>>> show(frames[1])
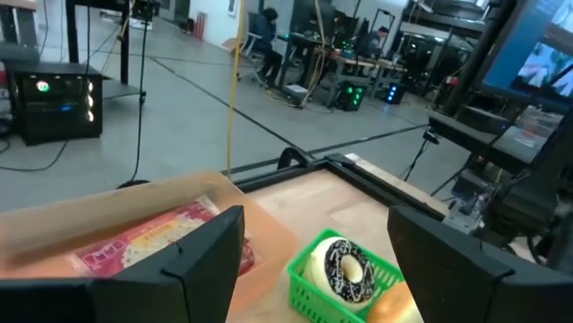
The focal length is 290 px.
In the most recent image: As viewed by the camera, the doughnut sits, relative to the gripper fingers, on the right.
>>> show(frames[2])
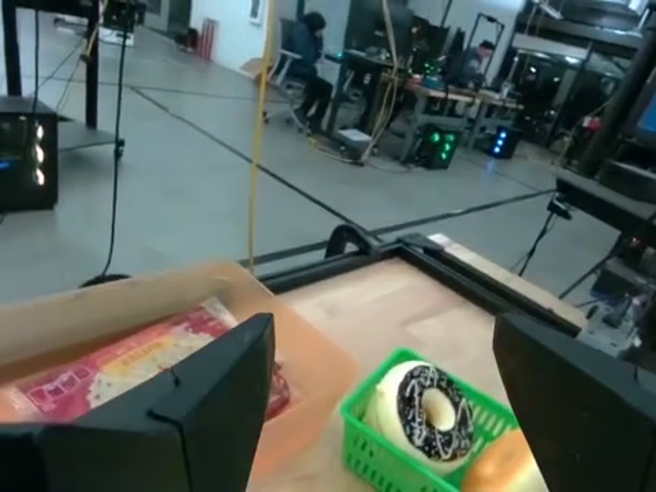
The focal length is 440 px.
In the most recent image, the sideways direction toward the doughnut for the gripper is right.
